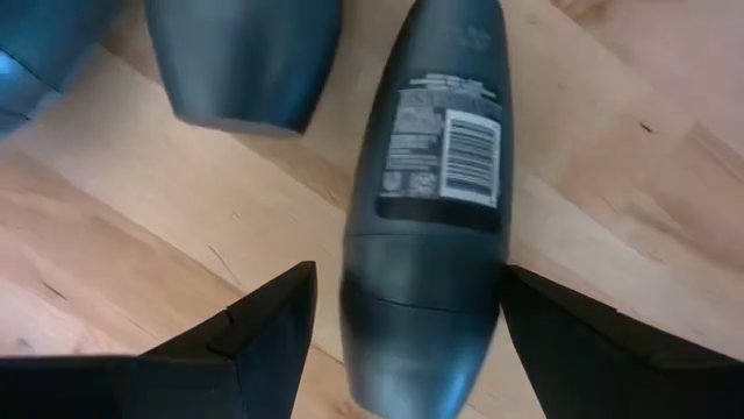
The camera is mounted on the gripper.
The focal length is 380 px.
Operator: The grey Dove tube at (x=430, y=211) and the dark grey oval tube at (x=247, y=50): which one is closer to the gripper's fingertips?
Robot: the grey Dove tube
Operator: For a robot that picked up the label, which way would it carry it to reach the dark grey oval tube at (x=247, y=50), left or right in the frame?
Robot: left
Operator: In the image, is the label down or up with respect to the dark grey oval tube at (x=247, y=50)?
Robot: down
